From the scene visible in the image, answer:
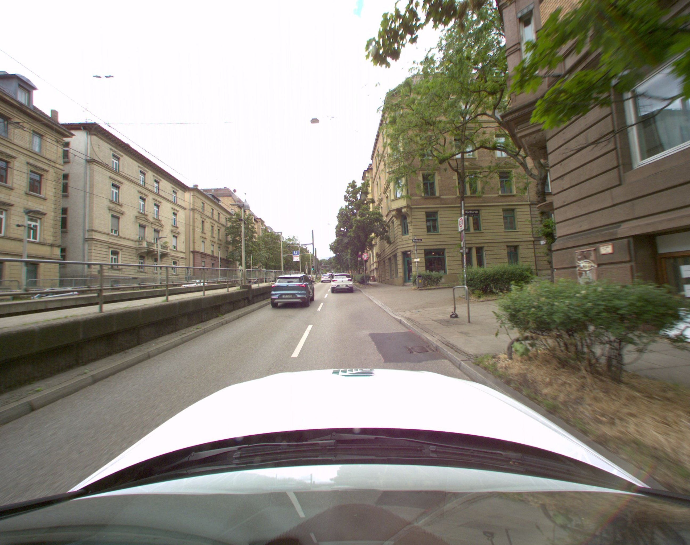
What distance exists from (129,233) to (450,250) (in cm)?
3397

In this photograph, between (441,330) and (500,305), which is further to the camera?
(441,330)

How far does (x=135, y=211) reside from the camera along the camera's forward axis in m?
29.7

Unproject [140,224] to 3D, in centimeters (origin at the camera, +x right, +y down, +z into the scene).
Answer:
(-2457, -536, 3037)

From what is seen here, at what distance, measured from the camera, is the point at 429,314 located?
27.0 ft

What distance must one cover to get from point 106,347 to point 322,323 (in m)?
4.90

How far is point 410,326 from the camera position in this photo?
6835 mm

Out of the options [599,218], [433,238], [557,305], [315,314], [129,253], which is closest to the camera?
[557,305]

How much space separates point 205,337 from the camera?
6459 mm

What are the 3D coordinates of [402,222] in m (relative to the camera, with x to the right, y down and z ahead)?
(4.91, -4.47, 23.87)

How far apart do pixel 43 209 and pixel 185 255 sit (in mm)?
21313

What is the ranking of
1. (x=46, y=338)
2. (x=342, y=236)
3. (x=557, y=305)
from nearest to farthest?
(x=557, y=305)
(x=46, y=338)
(x=342, y=236)

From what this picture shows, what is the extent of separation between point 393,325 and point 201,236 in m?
45.2

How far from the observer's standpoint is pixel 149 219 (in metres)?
31.9

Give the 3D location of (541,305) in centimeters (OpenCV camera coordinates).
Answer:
(211, 37, 285)

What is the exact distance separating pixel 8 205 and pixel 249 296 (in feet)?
69.4

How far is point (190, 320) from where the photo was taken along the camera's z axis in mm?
7136

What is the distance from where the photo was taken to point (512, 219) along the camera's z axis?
24.0 m

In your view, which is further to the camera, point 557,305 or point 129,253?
point 129,253

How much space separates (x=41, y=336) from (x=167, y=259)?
3745 centimetres

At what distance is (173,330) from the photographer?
6.44 m

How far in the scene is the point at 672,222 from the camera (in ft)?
14.1
